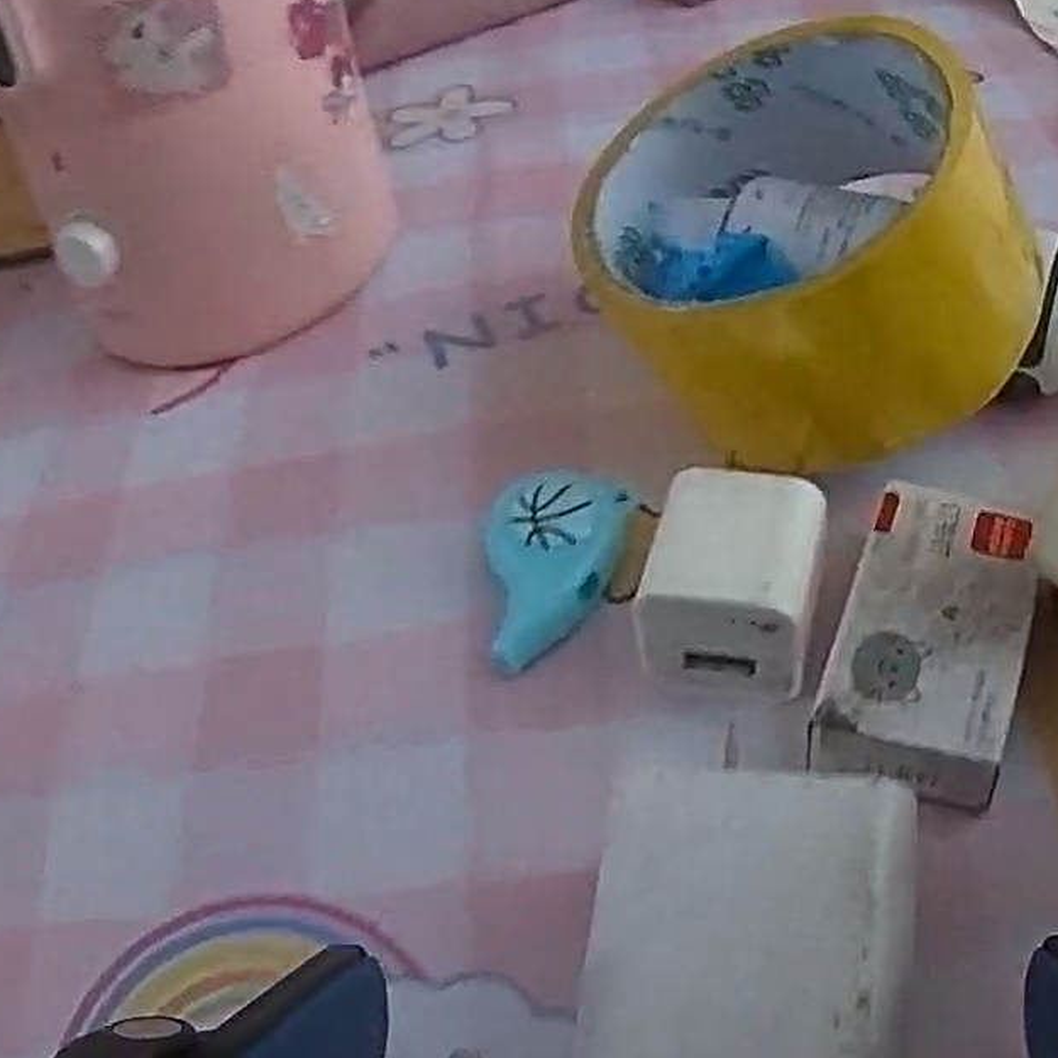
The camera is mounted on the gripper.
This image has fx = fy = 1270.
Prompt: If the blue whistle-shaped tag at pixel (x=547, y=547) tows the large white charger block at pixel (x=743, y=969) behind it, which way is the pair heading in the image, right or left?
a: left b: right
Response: a: left

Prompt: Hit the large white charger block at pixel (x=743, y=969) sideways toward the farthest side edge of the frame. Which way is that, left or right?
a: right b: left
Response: b: left

